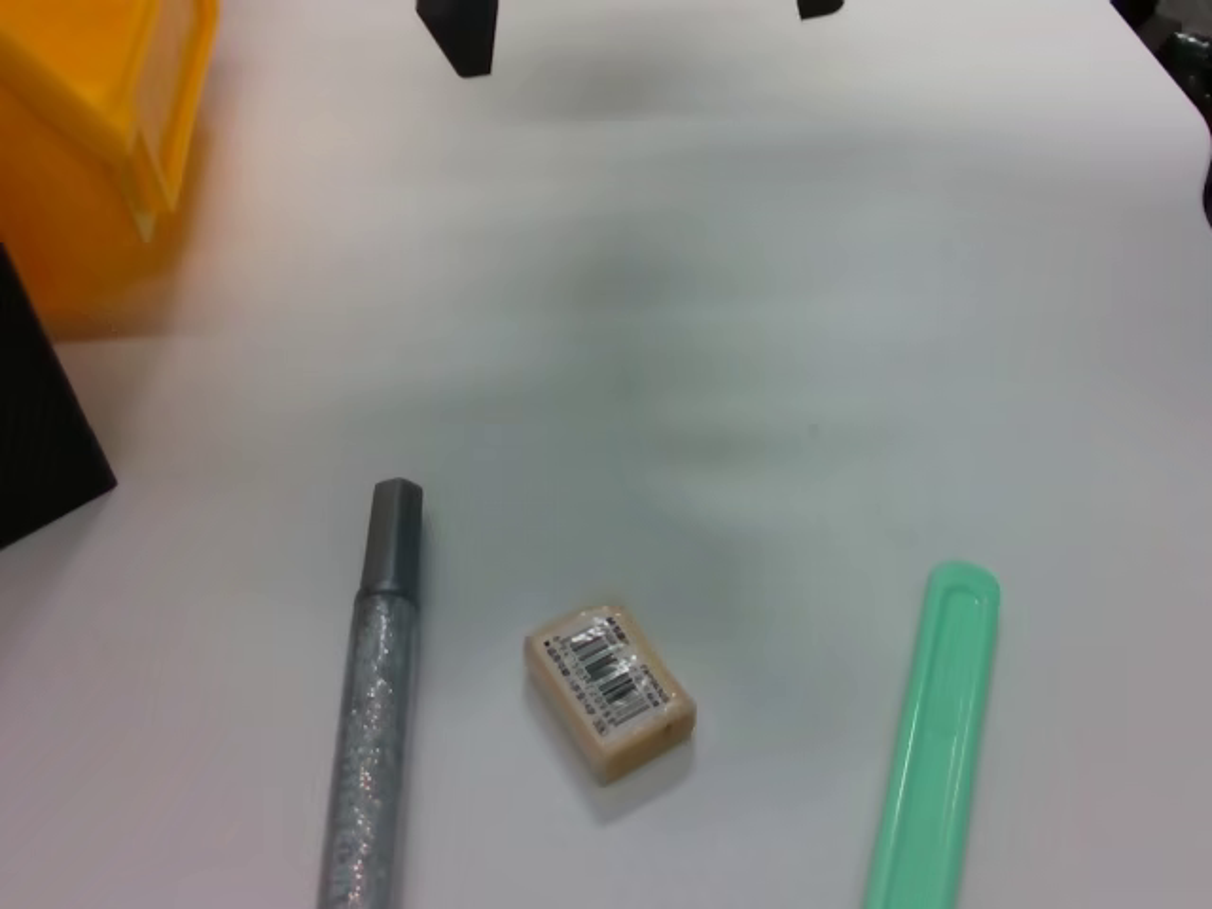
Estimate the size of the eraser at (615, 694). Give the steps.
True size ~ 3.3 cm
Opposite edges: (566, 617), (656, 757)
Apparent size = sqrt((656 - 566)**2 + (757 - 617)**2) = 166 px
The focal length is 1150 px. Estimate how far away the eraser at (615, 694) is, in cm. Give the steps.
Depth = focal length * true size / apparent size = 1150 * 3.3 / 166 = 22.9 cm
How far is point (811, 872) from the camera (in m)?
0.218
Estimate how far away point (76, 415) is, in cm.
26.2
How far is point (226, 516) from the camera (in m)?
0.275
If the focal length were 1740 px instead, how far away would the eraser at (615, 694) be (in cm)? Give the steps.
Depth = focal length * true size / apparent size = 1740 * 3.3 / 166 = 34.6 cm
